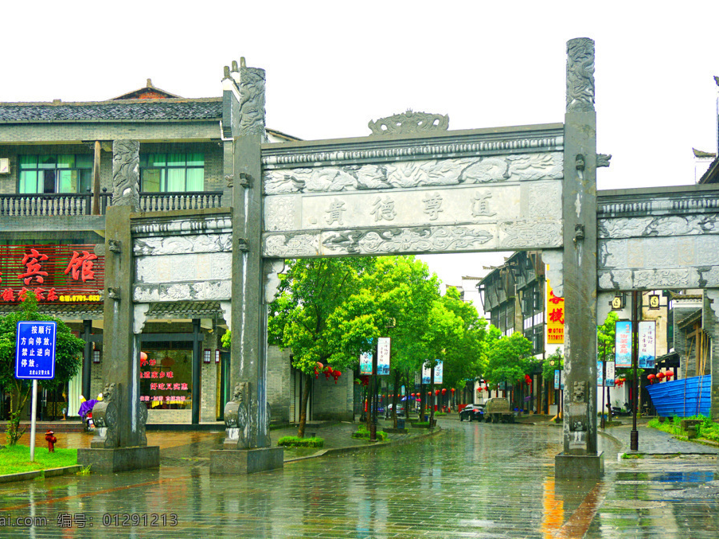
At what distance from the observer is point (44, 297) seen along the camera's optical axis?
107 ft

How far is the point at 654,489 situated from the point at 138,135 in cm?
2475

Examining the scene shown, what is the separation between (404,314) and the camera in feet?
118

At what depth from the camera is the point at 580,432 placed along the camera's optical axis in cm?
1554

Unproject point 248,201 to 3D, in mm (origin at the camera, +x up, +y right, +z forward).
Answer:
(1388, -2245, 17720)

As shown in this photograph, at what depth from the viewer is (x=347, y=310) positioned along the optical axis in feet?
89.7

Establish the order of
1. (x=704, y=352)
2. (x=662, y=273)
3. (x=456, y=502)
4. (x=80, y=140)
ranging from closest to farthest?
1. (x=456, y=502)
2. (x=662, y=273)
3. (x=80, y=140)
4. (x=704, y=352)

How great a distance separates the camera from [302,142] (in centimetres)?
1745

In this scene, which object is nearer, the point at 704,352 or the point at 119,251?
the point at 119,251

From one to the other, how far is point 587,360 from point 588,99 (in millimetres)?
4731

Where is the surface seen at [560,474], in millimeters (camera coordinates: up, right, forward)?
(-3599, 3527, 15497)

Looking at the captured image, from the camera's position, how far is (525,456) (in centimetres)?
2478

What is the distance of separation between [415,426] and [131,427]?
104 ft

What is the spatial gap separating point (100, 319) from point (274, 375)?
336 inches

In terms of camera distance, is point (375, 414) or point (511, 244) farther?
point (375, 414)

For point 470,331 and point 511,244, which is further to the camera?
point 470,331

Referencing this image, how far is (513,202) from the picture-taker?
1632cm

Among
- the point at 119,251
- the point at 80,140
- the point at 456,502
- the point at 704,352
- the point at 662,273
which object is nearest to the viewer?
the point at 456,502

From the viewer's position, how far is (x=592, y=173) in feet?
52.4

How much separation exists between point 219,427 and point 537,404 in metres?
42.5

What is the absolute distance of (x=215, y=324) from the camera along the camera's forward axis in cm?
3404

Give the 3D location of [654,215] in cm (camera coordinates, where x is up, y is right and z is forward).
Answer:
(97, 527, 1579)

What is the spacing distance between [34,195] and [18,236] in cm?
182
